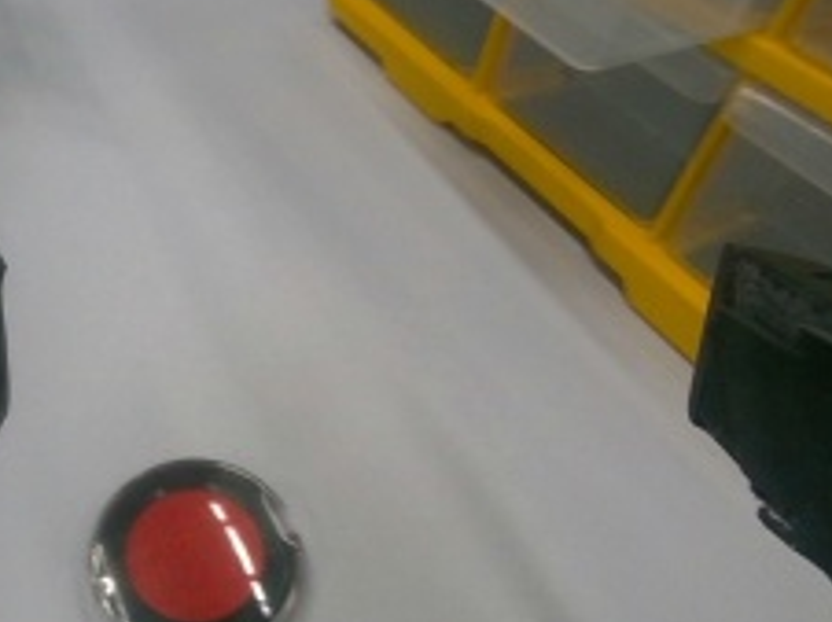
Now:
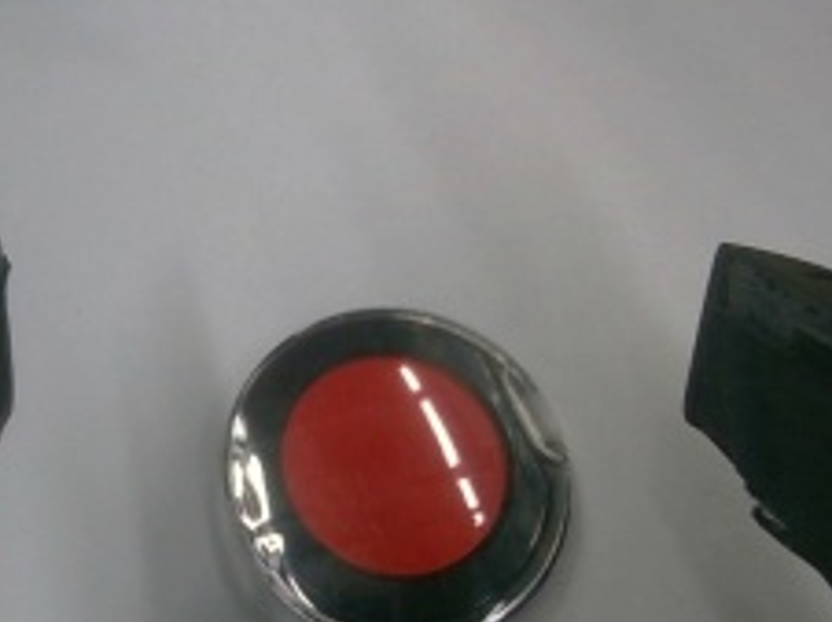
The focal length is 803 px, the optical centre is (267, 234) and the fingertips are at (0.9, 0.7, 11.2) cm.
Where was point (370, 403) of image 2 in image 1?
[180, 518]
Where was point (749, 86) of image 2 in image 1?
[429, 307]
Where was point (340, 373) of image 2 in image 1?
[160, 502]
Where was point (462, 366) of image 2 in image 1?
[237, 492]
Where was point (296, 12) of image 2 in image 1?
[133, 253]
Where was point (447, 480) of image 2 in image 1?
[229, 561]
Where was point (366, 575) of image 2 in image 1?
out of view
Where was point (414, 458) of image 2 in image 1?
[208, 550]
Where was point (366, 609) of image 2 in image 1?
out of view
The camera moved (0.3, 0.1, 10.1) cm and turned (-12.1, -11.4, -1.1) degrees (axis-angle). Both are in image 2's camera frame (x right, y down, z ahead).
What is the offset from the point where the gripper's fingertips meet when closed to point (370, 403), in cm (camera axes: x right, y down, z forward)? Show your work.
Same point in image 1: (180, 518)
Lens distortion: small
Corrected for the turn = (180, 518) rotated by (12.1, 11.4, 1.1) degrees = (338, 337)
Shift in y = 337 - 403 = -66 px
Pixels from centre = 337 - 234 = 103 px
Depth = (focal length * move down - pixels from centre * move ahead) / shift = (803 * 0.1 - 103 * 10.1) / (-66) = (80.3 - 1040.3) / (-66) = -960 / (-66) = 14.5 cm
Right of the camera = (x - centre x) * depth / focal length = (370 - 267) * 14.5 / 803 = 1.9 cm
Down from the camera = (y - centre y) * depth / focal length = (403 - 234) * 14.5 / 803 = 3.1 cm
From the fingertips = (right, down, depth) - fingertips = (1.9, 3.1, 14.5) - (0.9, 0.7, 11.2) = (1.0, 2.4, 3.3) cm
If I closed now, would that point be between the fingertips? no
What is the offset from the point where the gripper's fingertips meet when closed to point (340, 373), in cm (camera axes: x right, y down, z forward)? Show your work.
Same point in image 1: (160, 502)
Lens distortion: small
Corrected for the turn = (160, 502) rotated by (12.1, 11.4, 1.1) degrees = (319, 321)
Shift in y = 321 - 373 = -52 px
Pixels from centre = 321 - 234 = 87 px
Depth = (focal length * move down - pixels from centre * move ahead) / shift = (803 * 0.1 - 87 * 10.1) / (-52) = (80.3 - 878.7) / (-52) = -798.4 / (-52) = 15.4 cm
Right of the camera = (x - centre x) * depth / focal length = (340 - 267) * 15.4 / 803 = 1.4 cm
Down from the camera = (y - centre y) * depth / focal length = (373 - 234) * 15.4 / 803 = 2.7 cm
From the fingertips = (right, down, depth) - fingertips = (1.4, 2.7, 15.4) - (0.9, 0.7, 11.2) = (0.5, 2.0, 4.2) cm
If I closed now, would that point be between the fingertips? no
